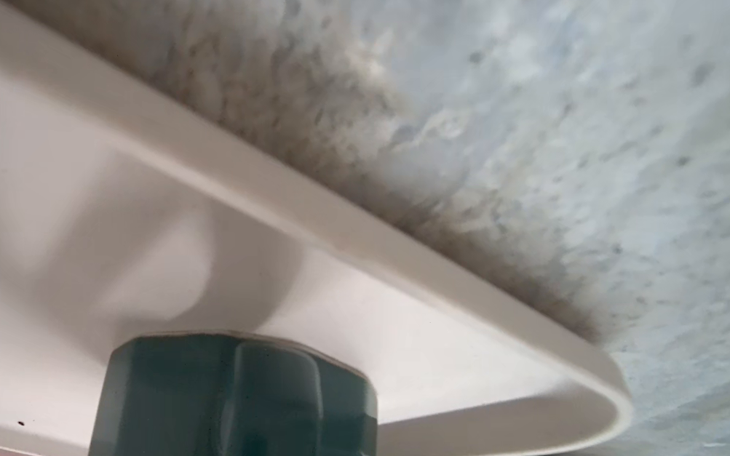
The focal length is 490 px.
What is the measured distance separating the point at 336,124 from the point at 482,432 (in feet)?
0.36

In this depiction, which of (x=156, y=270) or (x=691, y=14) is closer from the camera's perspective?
(x=691, y=14)

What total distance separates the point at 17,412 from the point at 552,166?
23.9 centimetres

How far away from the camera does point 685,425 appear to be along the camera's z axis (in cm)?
16.5

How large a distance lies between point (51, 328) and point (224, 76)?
0.10 m

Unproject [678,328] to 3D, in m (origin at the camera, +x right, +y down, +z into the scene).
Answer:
(0.059, 0.020, 0.115)

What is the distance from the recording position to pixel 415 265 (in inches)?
2.86

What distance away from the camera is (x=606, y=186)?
0.262 ft

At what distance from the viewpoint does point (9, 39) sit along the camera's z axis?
0.140 feet

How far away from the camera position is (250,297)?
104 millimetres

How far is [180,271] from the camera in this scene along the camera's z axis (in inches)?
3.74

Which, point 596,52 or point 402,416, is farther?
point 402,416

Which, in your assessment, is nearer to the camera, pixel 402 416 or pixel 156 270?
pixel 156 270

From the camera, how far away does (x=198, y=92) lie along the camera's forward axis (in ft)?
0.21

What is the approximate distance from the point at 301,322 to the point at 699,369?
0.294 feet

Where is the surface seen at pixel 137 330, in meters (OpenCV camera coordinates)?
(-0.060, 0.025, 0.118)

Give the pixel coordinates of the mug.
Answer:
[223,441]

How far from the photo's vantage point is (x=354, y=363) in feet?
0.42
